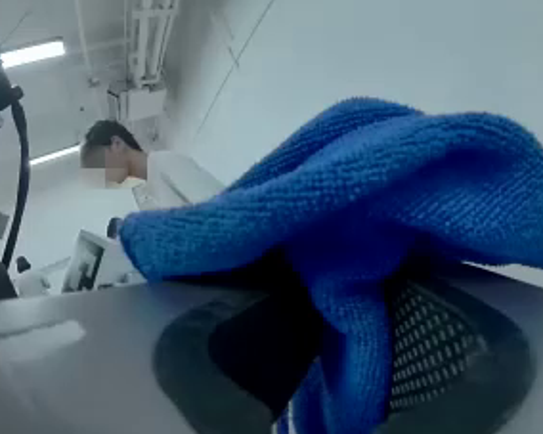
(1) Tell me how far into the scene the blue cloth at column 373, row 184 sits, measured from the camera.
Solution: around 6.9 centimetres
(2) Estimate the camera's range to the surface at column 301, row 102.
Solution: around 175.2 centimetres
(3) Estimate how far from the lens the surface at column 461, row 71 is.
Solution: around 82.9 centimetres
(4) From the camera, how far is the surface at column 222, row 169?
Solution: around 378.3 centimetres
(5) Verify: the surface at column 121, row 90 has smaller depth from the camera than the surface at column 306, row 148. Return a boolean.
Solution: false
(6) Please tell me whether the surface at column 218, row 295 or the surface at column 433, row 86 is farther from the camera.
Solution: the surface at column 433, row 86
(7) Say how far the surface at column 218, row 295 is from the blue cloth at column 373, row 184.
Solution: around 4.9 centimetres
(8) Straight-line distance, the surface at column 433, row 86 to the surface at column 222, row 169?
Solution: around 309.6 centimetres
